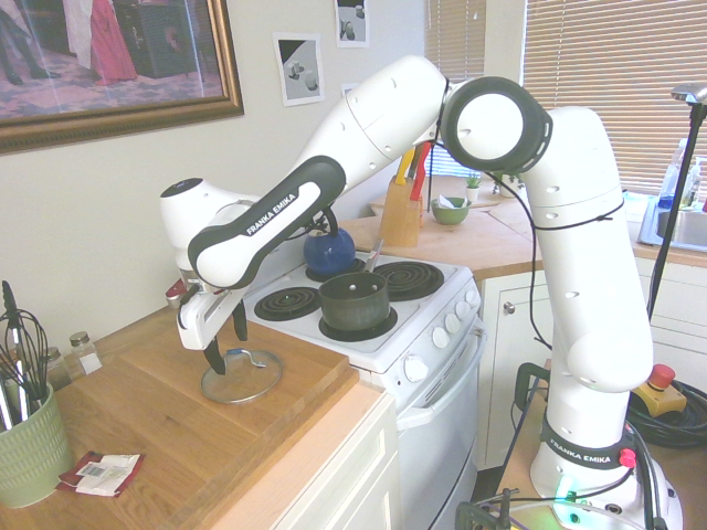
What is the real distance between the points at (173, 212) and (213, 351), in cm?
26.2
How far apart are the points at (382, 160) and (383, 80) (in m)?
0.099
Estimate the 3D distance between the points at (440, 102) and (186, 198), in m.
0.388
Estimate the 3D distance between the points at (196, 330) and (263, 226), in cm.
24.0
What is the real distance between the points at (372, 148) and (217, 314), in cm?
40.3
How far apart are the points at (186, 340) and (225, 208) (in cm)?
22.8
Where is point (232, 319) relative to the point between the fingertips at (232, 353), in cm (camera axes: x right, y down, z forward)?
-0.2, -6.6, 0.8
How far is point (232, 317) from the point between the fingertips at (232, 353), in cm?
7.1
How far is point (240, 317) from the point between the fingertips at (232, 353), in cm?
7.3
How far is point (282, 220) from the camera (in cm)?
58.8
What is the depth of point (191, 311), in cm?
70.9
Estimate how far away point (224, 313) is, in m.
0.797
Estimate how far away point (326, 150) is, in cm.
57.1
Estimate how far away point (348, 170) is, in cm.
58.1
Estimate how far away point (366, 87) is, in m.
0.567
